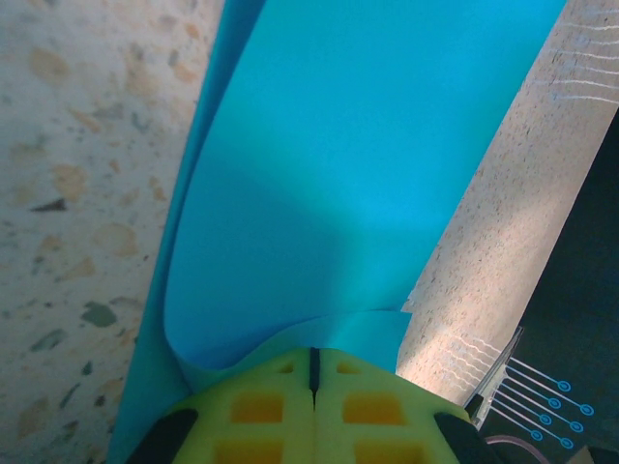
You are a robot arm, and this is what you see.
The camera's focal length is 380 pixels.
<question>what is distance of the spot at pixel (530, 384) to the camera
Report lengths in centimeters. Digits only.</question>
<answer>61.2</answer>
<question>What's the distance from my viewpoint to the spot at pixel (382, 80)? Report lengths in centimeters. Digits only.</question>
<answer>7.5</answer>
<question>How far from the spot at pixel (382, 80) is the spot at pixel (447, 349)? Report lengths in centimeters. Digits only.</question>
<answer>19.7</answer>
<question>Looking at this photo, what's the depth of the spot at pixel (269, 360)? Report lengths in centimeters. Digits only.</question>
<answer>8.2</answer>
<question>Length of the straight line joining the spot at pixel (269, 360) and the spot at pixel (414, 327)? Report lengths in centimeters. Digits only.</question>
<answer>9.3</answer>
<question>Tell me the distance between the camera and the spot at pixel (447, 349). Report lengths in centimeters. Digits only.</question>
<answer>22.9</answer>
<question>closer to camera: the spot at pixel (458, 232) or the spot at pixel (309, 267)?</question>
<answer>spot at pixel (309, 267)</answer>
